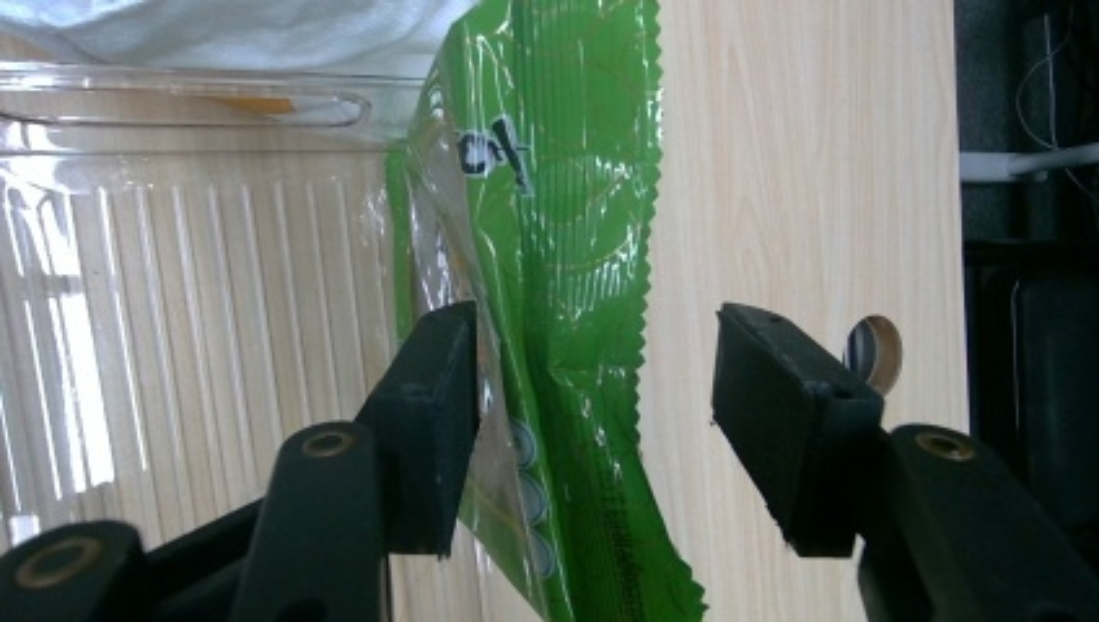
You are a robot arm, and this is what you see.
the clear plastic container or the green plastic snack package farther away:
the clear plastic container
